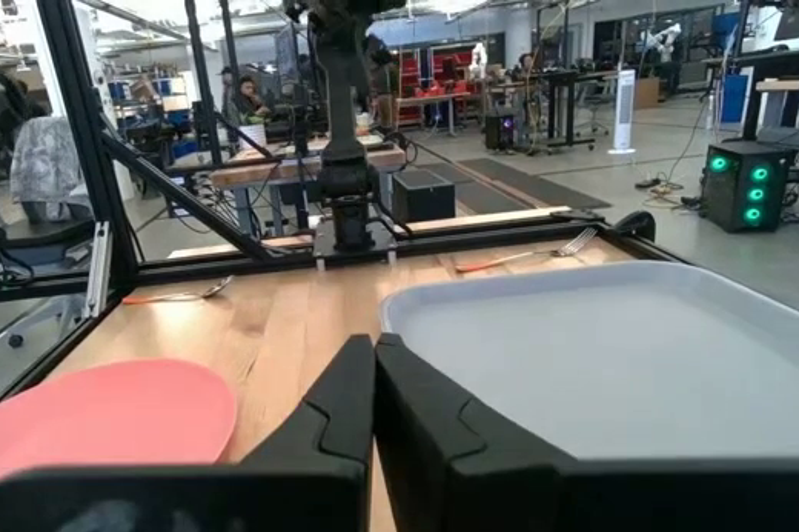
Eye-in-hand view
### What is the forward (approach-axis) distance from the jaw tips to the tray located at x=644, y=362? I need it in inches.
Roughly 10.6 inches ahead of the tips.

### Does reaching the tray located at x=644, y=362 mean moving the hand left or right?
From what I can see, right.

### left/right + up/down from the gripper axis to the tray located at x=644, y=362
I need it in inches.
The gripper should go 10.0 inches right and 6.3 inches down.

